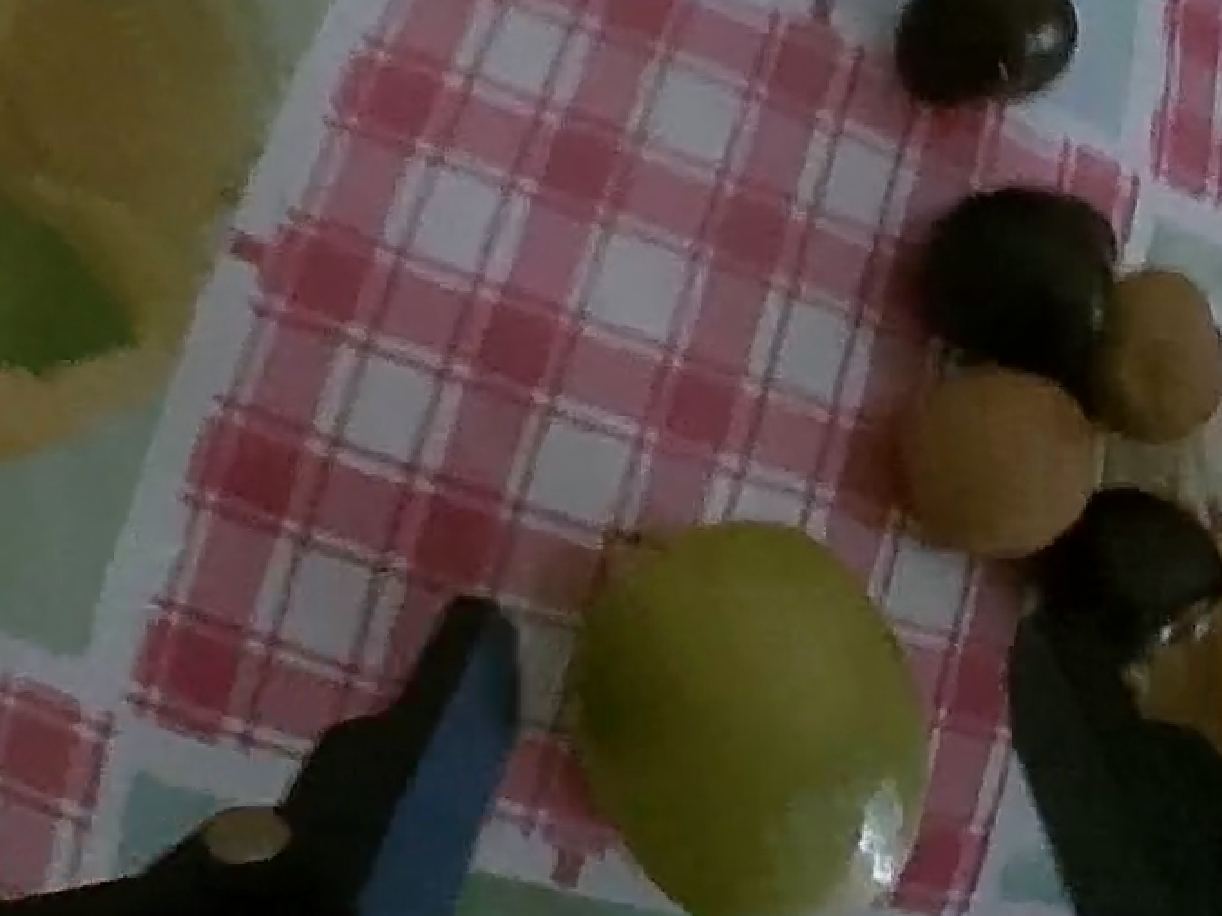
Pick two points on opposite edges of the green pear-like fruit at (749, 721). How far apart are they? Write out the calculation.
Physical size: about 3.9 cm
Edge pixels: (585, 784), (910, 661)
Apparent size = sqrt((910 - 585)^2 + (784 - 661)^2) = 347 px
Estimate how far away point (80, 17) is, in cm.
13.0
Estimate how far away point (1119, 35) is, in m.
0.185
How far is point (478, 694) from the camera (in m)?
0.104
